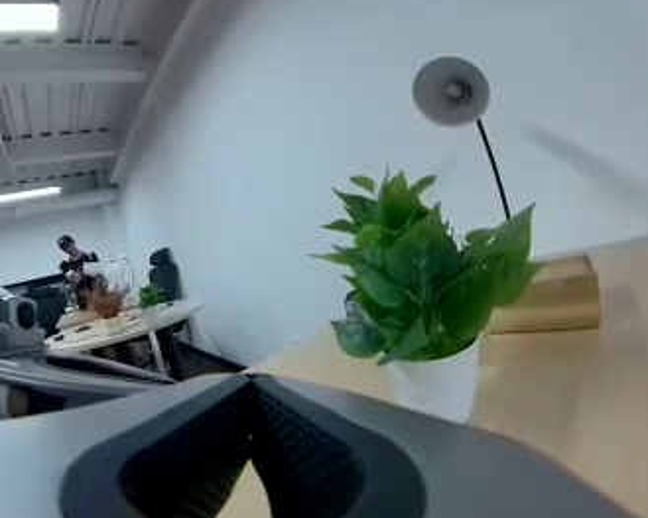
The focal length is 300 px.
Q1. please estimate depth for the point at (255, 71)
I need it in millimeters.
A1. 1253 mm

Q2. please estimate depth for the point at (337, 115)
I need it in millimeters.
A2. 1074 mm

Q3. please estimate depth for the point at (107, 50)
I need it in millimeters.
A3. 1469 mm

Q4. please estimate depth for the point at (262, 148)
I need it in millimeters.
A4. 1349 mm

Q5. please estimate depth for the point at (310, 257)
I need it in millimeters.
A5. 1337 mm

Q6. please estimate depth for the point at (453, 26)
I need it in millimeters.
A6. 744 mm

